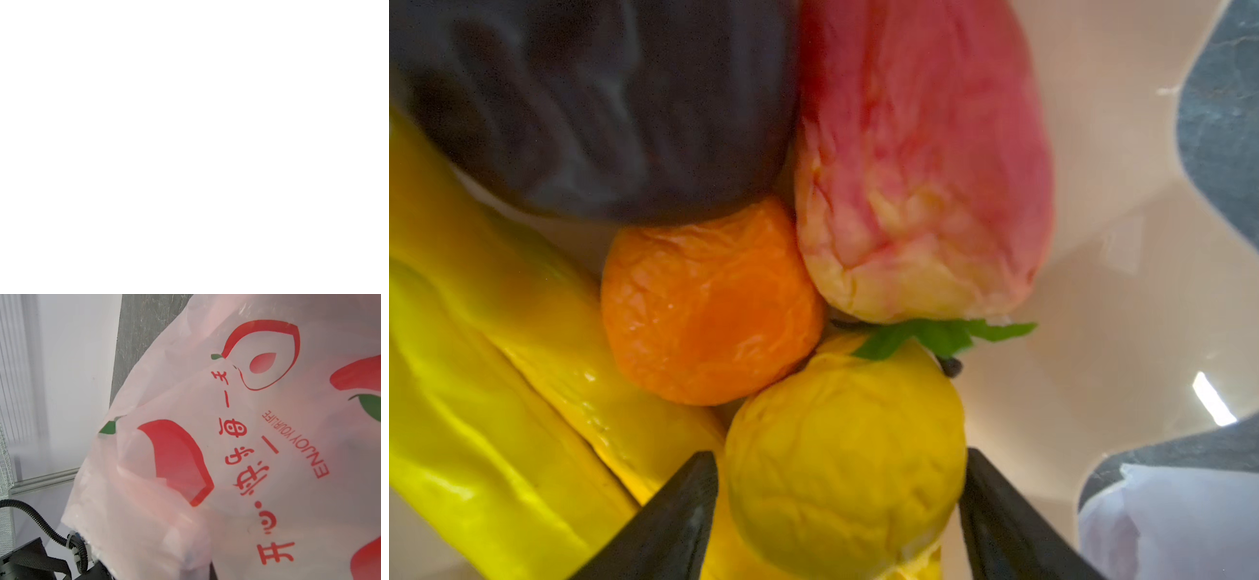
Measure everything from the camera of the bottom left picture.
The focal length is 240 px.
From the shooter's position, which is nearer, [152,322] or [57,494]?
[152,322]

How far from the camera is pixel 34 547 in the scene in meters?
0.307

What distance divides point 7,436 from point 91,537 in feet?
2.466

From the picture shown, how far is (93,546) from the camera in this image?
0.097 m

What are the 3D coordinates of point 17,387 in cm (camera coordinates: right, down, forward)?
(-43.0, -11.6, 59.2)

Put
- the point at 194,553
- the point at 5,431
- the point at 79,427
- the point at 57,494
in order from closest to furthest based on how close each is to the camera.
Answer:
the point at 194,553 < the point at 5,431 < the point at 79,427 < the point at 57,494

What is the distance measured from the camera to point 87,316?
0.541m

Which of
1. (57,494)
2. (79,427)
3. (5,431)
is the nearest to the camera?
(5,431)

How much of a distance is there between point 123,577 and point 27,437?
776 millimetres

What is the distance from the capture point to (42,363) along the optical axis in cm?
57.7

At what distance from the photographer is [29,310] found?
488mm

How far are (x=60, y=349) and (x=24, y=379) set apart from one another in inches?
4.55

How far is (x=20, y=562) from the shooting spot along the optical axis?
0.287 metres

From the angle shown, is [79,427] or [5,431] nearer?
[5,431]

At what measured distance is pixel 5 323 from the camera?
1.599 feet

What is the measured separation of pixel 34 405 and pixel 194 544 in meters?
0.707

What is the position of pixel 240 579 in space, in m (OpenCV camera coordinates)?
(0.020, 0.052, 0.093)

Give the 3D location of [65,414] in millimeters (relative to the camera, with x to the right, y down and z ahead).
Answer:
(-372, -64, 712)

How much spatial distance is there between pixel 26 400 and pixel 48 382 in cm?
7.6

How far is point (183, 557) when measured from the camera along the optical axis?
0.087 metres

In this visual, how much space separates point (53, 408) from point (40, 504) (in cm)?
34.7

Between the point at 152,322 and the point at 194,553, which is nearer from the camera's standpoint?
the point at 194,553

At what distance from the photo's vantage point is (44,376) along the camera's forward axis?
1.967ft
